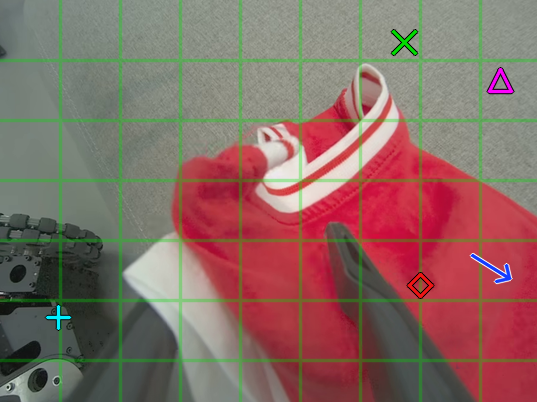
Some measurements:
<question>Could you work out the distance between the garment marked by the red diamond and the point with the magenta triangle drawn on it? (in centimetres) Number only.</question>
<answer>16.1</answer>
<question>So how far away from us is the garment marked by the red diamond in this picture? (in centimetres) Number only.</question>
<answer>11.6</answer>
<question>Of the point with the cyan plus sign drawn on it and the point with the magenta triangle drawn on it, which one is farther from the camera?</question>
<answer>point with the cyan plus sign drawn on it</answer>
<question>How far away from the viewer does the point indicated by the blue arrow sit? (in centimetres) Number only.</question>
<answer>11.3</answer>
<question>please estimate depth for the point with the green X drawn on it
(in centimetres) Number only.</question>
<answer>20.7</answer>
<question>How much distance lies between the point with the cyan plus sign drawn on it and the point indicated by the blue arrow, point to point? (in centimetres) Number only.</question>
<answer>41.7</answer>
